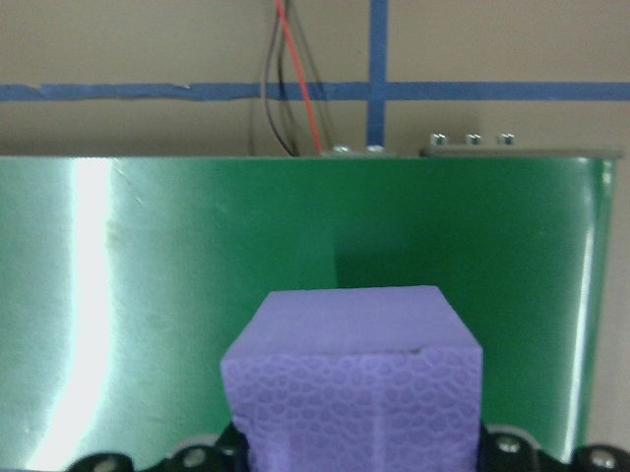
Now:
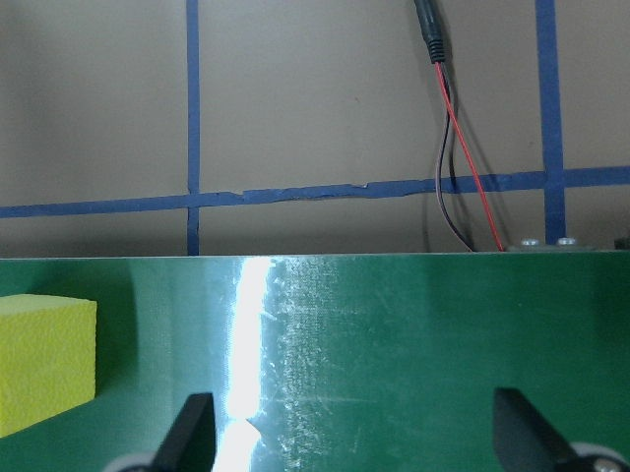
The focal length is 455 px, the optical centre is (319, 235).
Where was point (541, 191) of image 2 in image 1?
[365, 102]
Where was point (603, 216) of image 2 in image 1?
[417, 130]
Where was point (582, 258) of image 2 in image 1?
[386, 163]
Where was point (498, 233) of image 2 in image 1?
[323, 144]
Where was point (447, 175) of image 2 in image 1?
[275, 80]
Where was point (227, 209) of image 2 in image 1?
[22, 106]
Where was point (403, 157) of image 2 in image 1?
[229, 57]
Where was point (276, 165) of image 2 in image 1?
[81, 55]
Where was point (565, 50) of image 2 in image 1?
out of view
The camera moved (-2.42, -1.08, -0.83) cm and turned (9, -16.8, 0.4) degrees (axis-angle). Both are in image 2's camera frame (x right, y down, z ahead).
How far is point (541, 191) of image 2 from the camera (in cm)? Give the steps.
Match in image 1: (365, 102)
Lens distortion: small
Without the rotation = (365, 102) rotated by (-9, 16.8, -0.4) degrees = (503, 169)
Disparity in x = 503 − 541 = -38 px
Pixels from centre = 503 − 319 = 184 px
Depth = (focal length × move right − pixels from centre × move ahead) ÷ disparity = (455 × (-2.42) − 184 × (-0.83)) ÷ (-38) = (-1101.1 − (-152.72)) ÷ (-38) = -948.38 ÷ (-38) = 25.0 cm
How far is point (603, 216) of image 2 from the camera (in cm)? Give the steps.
Match in image 1: (417, 130)
Lens distortion: small
Without the rotation = (417, 130) rotated by (-9, 16.8, -0.4) degrees = (566, 195)
Disparity in x = 566 − 603 = -37 px
Pixels from centre = 566 − 319 = 247 px
Depth = (focal length × move right − pixels from centre × move ahead) ÷ disparity = (455 × (-2.42) − 247 × (-0.83)) ÷ (-37) = (-1101.1 − (-205.01)) ÷ (-37) = -896.09 ÷ (-37) = 24.2 cm
